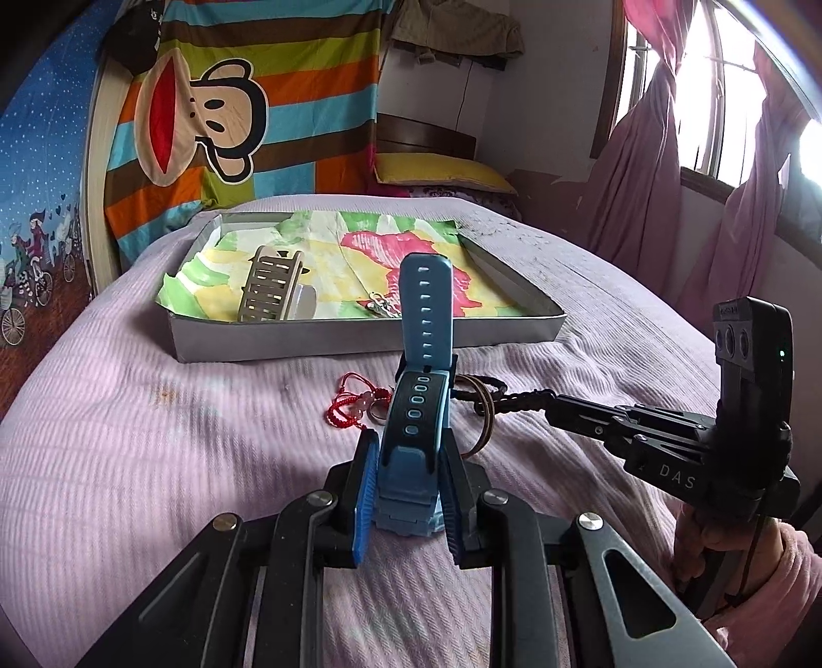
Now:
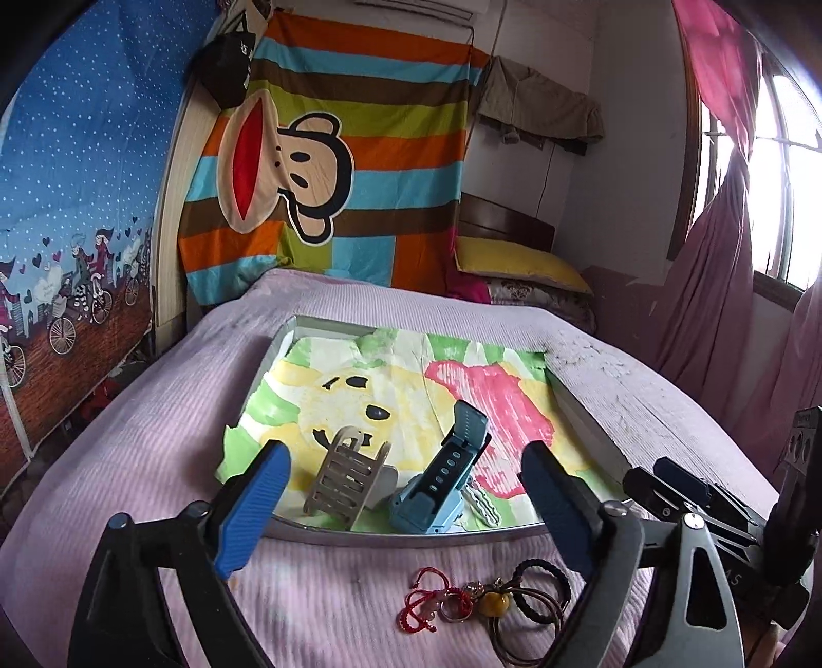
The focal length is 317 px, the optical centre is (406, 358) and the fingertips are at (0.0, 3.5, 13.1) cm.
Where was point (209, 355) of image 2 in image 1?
[148, 259]
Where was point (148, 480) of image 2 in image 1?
[101, 338]
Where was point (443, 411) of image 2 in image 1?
[358, 266]
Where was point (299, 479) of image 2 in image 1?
[230, 318]
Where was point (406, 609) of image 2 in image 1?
[333, 407]
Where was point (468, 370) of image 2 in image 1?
[381, 238]
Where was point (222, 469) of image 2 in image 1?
[163, 297]
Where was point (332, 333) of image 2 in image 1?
[254, 223]
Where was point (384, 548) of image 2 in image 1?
[309, 359]
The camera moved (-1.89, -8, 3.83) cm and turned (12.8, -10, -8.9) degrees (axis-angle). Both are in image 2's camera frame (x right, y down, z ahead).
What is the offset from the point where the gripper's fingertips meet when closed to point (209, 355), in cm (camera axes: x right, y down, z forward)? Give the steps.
Match in image 1: (148, 259)
Lens distortion: too large to triangulate
Depth ≈ 27.2 cm
Right of the camera ≈ -19.6 cm
Down from the camera ≈ -0.3 cm
From the fingertips = (right, down, depth) − fingertips = (-19.6, -0.3, 27.2) − (0.0, 3.5, 13.1) = (-19.6, -3.8, 14.1) cm
Would the fingertips close on that exact spot? no
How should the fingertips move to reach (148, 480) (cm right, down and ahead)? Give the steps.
Match in image 1: (101, 338)
Lens distortion: too large to triangulate
Depth ≈ 13.2 cm
Right of the camera ≈ -15.5 cm
Down from the camera ≈ 7.3 cm
From the fingertips = (right, down, depth) − fingertips = (-15.5, 7.3, 13.2) − (0.0, 3.5, 13.1) = (-15.5, 3.8, 0.1) cm
Would the fingertips close on that exact spot? no
